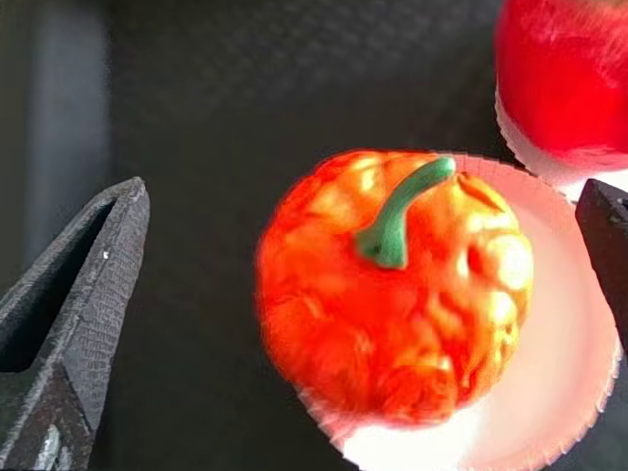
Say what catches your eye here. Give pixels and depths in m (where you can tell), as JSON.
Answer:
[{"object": "green stem", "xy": [388, 234], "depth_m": 0.138}, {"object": "black tray", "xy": [225, 49]}, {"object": "white paper plate", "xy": [553, 412]}]

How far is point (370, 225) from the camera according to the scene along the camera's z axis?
5.63 inches

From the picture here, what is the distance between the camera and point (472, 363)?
140 mm

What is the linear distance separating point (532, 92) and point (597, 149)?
25 mm

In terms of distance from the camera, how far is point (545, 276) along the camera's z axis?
182 mm

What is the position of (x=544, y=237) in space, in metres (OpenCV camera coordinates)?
(0.072, 0.000, 0.184)

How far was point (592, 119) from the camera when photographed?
15.8cm

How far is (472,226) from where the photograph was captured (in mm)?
146

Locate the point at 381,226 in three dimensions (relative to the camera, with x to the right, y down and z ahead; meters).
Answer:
(0.016, -0.002, 0.138)

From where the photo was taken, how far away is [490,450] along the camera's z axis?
170 millimetres

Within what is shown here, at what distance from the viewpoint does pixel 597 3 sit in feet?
0.476

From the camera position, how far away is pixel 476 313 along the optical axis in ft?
0.462

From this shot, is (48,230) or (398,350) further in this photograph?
(48,230)

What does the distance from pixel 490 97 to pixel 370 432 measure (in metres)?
0.131

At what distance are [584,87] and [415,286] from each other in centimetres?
7.1
